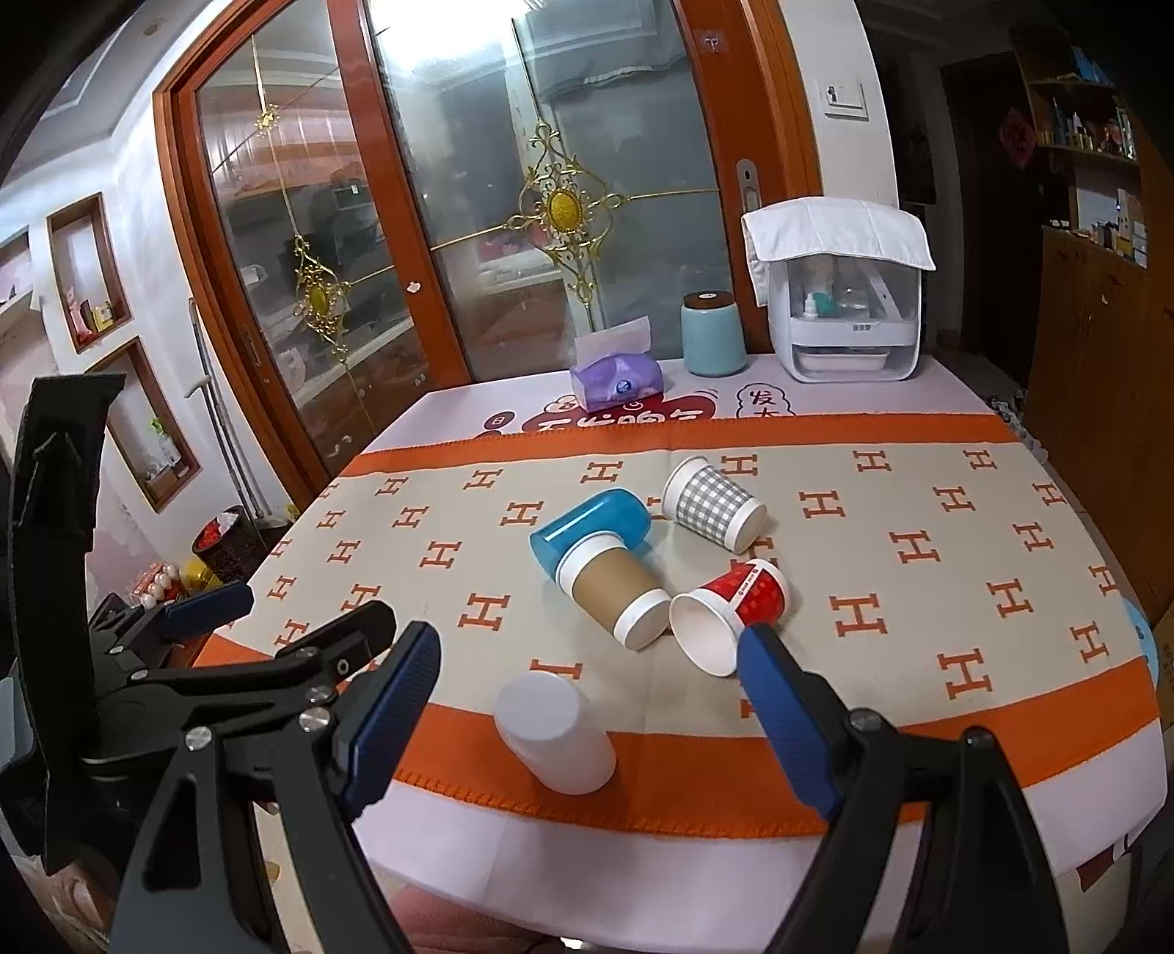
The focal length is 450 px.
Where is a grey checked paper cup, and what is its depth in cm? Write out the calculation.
Location: (698, 498)
Endpoints: (670, 475), (753, 540)
Apparent size = √((753 − 670)² + (540 − 475)²) = 105 px
Real size ≈ 10.0 cm
Distance from the camera = focal length × real size / apparent size = 450 × 10.0 / 105 = 42.9 cm
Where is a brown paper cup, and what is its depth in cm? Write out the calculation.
Location: (601, 574)
Endpoints: (574, 545), (656, 637)
Apparent size = √((656 − 574)² + (637 − 545)²) = 123 px
Real size ≈ 10.1 cm
Distance from the camera = focal length × real size / apparent size = 450 × 10.1 / 123 = 37.0 cm
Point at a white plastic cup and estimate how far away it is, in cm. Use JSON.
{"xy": [544, 717], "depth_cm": 23.3}
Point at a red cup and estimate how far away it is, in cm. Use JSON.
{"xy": [706, 617], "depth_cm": 31.5}
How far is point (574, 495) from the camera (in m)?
0.550
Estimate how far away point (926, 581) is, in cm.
32.8
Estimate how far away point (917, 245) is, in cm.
45.6
